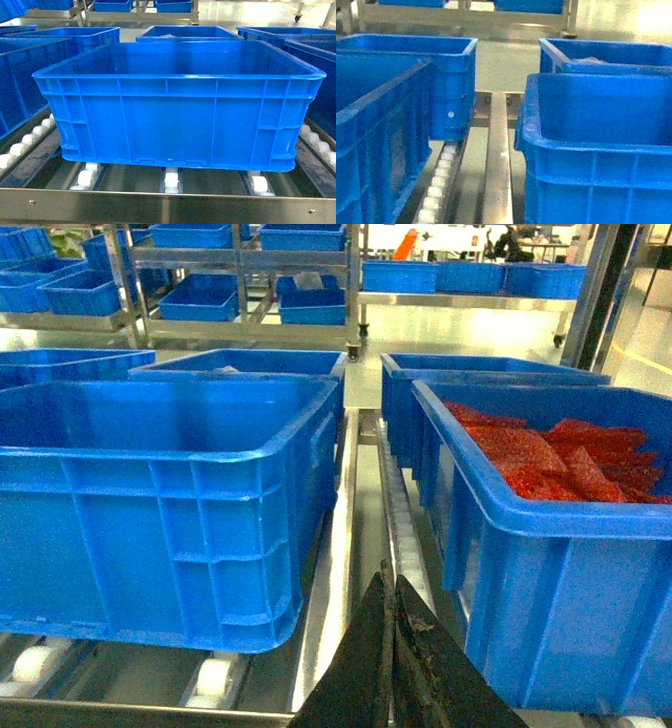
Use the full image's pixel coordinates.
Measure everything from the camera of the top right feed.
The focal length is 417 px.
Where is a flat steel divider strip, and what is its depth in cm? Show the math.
Location: (495, 214)
Edge pixels: (483, 207), (512, 210)
Size in the image = sqrt((512 - 483)^2 + (210 - 207)^2) = 29 px
Actual size: about 3.8 cm
Depth = focal length * actual size / size in the image = 417 * 3.8 / 29 = 54.6 cm
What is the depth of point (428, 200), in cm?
56.9
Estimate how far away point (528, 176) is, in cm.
31.8
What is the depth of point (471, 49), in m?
0.835
